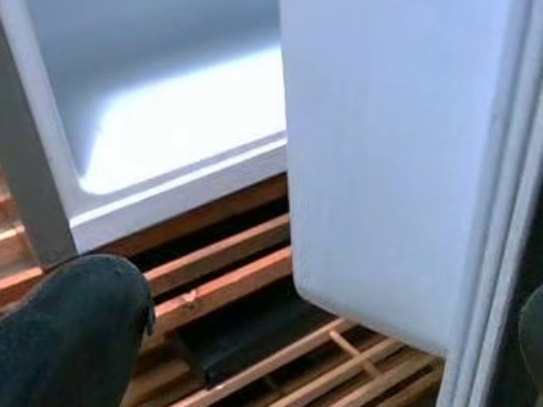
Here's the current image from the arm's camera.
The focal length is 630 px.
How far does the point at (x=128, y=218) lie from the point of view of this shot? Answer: About 0.357 metres.
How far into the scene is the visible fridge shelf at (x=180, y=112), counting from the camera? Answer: About 0.435 metres.
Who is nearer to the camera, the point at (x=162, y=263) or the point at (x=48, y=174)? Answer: The point at (x=48, y=174).
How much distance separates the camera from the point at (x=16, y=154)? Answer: About 0.306 metres.
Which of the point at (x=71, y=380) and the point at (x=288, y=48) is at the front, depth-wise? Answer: The point at (x=71, y=380).
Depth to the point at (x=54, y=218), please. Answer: About 0.332 metres.
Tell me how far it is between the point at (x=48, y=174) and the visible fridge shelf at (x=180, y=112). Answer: About 0.135 metres.
